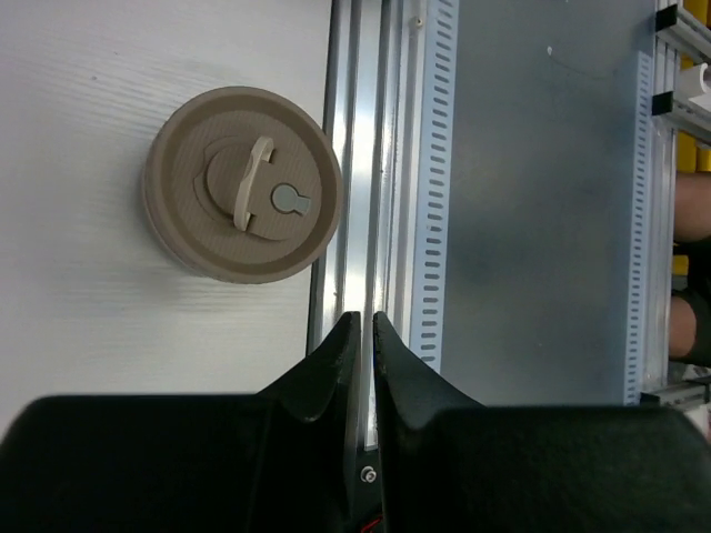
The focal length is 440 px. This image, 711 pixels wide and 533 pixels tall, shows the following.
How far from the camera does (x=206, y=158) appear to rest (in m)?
0.242

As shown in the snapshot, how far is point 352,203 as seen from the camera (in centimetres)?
36.0

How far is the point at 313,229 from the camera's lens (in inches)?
10.93

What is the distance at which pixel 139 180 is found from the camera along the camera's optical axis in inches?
10.85

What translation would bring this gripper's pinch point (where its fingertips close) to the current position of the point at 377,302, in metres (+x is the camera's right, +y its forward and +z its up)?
(0.013, 0.224, -0.011)

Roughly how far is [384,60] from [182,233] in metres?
0.245

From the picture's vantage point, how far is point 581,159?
52.8 cm

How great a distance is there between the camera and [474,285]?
435 mm

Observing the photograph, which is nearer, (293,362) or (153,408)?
(153,408)

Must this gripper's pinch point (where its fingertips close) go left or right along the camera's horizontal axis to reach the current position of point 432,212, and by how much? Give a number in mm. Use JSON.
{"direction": "right", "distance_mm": 66}

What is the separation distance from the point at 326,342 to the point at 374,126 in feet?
0.963

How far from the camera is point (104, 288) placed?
0.266m

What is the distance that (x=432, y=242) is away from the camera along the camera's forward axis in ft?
1.326

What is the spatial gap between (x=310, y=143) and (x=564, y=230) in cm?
36.4

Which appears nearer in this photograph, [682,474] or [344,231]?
[682,474]

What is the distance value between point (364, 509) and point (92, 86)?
37.0 centimetres

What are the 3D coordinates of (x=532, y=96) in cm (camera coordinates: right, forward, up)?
(19.0, 47.8, 19.0)

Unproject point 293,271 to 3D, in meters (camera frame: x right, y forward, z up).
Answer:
(-0.041, 0.265, -0.003)

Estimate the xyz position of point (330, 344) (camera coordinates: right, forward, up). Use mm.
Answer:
(-8, 111, -20)

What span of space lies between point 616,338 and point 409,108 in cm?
42.4

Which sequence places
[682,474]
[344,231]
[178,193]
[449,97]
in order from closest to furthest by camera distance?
[682,474]
[178,193]
[344,231]
[449,97]

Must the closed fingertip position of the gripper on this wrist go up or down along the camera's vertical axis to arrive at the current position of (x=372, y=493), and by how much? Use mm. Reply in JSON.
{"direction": "down", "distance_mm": 173}

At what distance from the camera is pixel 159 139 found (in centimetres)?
22.8

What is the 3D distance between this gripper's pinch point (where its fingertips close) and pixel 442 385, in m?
0.067

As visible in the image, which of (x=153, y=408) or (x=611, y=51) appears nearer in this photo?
(x=153, y=408)

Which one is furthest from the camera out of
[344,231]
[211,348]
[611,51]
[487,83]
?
[611,51]

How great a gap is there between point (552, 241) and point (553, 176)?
0.248 feet
